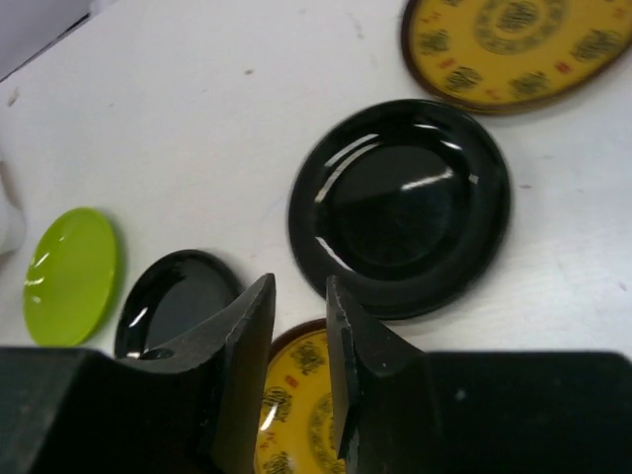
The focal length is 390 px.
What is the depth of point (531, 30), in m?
0.250
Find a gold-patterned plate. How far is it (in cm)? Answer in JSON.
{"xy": [492, 56], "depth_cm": 25.8}
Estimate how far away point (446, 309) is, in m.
0.239
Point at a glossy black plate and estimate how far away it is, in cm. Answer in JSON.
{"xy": [400, 204], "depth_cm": 26.0}
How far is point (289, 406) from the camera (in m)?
0.267
